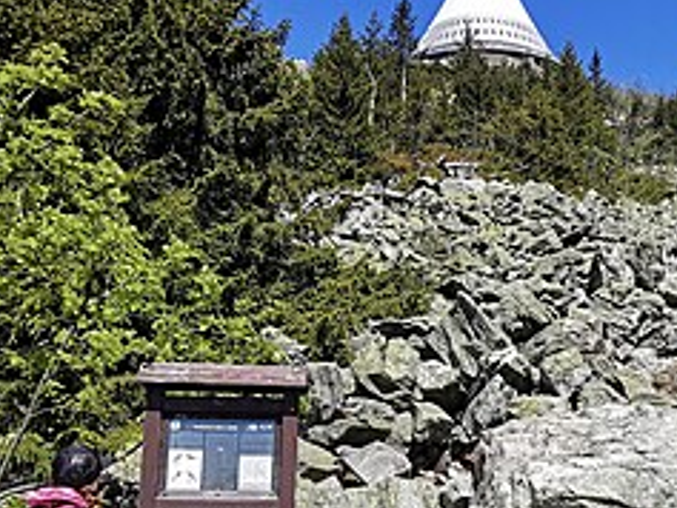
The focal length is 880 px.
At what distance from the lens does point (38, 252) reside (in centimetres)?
581

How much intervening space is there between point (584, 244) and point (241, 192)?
10267mm

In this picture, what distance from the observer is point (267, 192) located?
10993 millimetres

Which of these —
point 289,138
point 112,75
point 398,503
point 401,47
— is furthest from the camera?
point 401,47

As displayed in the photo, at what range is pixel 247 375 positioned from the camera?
5.83 metres

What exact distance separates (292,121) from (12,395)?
538cm

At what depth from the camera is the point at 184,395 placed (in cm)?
600

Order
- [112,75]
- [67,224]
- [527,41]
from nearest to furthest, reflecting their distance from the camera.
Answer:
1. [67,224]
2. [112,75]
3. [527,41]

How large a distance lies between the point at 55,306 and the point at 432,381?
460 centimetres

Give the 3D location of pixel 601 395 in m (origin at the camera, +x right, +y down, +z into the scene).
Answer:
(3.04, 1.63, 9.78)

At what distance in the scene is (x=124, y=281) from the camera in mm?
6054

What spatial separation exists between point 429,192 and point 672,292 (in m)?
12.5

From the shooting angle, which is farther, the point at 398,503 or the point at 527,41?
the point at 527,41

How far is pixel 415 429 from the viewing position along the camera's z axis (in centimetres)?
891

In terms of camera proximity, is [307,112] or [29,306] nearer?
[29,306]

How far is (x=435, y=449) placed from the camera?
8.94 m

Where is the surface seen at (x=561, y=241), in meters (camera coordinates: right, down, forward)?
(5.05, -0.30, 19.41)

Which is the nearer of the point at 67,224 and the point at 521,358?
the point at 67,224

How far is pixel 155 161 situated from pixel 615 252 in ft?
34.6

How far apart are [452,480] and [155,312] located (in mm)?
2864

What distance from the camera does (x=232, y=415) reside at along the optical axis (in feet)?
19.4

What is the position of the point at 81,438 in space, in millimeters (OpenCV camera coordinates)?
(-1846, 1366, 6748)

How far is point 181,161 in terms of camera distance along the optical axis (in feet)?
36.1
